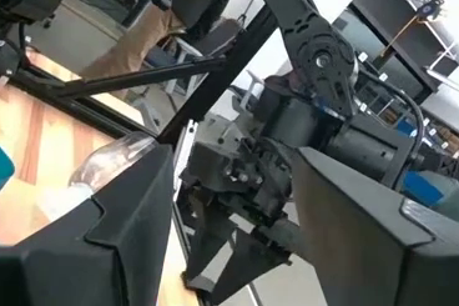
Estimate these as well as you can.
side offset from the jaws to the small bottle @ (x=114, y=157) (centimeters; positive means left) = 12.6
remaining fingertip advance to the small bottle @ (x=114, y=157) (centimeters) = 37.8
